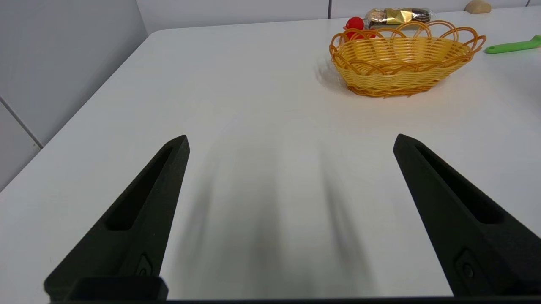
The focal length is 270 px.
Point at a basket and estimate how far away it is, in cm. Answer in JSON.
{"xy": [399, 72], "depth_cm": 30.8}
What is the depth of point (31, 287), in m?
0.180
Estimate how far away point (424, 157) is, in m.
0.102
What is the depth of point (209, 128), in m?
0.303
